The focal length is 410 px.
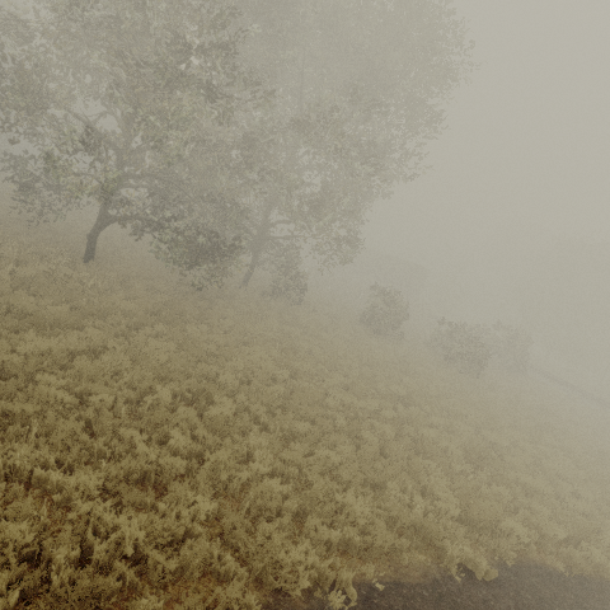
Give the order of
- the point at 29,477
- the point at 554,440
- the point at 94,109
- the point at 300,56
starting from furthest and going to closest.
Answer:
the point at 94,109 > the point at 300,56 > the point at 554,440 > the point at 29,477

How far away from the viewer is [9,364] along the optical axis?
8038 millimetres

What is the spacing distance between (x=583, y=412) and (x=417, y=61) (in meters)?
22.3

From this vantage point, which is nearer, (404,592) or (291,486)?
(404,592)

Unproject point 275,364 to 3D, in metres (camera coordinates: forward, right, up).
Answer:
(12.99, -1.00, -1.94)

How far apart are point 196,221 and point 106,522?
15506 mm

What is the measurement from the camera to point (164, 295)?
1588cm

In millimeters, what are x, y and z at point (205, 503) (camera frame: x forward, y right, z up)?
(5982, -1547, -3075)

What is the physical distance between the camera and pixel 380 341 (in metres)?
24.2

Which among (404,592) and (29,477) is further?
(404,592)

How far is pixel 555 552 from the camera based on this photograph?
9290 mm

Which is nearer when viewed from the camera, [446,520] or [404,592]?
[404,592]

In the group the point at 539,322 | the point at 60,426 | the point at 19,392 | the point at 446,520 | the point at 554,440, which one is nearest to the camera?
the point at 60,426

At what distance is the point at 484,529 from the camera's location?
8.79 metres

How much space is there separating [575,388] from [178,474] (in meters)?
33.0

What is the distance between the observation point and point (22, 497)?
4.97 meters

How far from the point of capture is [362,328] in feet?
86.2

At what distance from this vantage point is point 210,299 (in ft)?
63.6

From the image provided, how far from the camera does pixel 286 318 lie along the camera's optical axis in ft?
69.7

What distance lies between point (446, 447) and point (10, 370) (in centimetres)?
1155

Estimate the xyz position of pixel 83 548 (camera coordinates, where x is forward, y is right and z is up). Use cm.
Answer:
(491, -290, -319)
